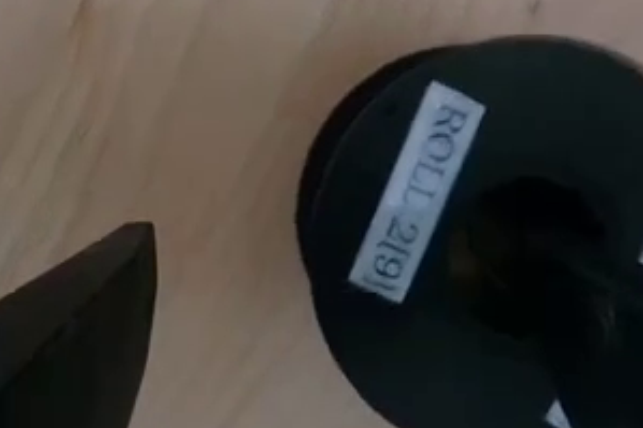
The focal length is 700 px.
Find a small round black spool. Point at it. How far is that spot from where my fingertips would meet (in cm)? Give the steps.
Where the fingertips would meet: at (342, 257), depth ≈ 11.0 cm
Small round black spool: at (590, 147), depth ≈ 10.6 cm
Ahead = object depth − fingertip depth = 10.6 − 11.0 = -0.4 cm
Right of the fingertips ≈ 3.8 cm
Down from the fingertips ≈ -1.7 cm
Distance = √(ahead² + right² + down²) = √((-0.4)² + 3.8² + (-1.7)²) = 4.2 cm
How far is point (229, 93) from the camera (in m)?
0.138
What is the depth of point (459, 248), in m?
0.107
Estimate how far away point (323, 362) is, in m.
0.143
